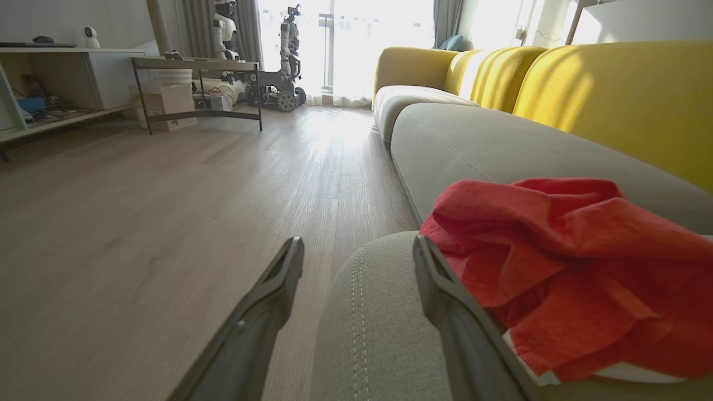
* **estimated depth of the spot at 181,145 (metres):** 1.75
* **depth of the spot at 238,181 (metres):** 1.30
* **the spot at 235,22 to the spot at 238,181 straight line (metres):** 2.83
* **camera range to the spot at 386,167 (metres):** 1.60
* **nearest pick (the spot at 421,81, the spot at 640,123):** spot at 640,123
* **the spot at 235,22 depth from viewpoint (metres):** 3.16
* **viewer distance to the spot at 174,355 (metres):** 0.54
